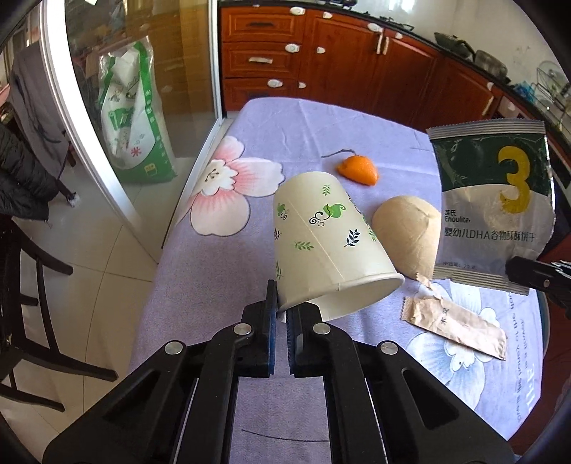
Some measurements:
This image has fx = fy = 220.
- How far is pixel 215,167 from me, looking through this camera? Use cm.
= 24.6
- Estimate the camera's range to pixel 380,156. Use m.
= 0.292
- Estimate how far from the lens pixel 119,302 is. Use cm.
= 58.4
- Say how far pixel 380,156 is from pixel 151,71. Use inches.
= 31.1
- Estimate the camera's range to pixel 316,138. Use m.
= 0.298
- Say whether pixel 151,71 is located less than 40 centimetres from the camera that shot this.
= Nope
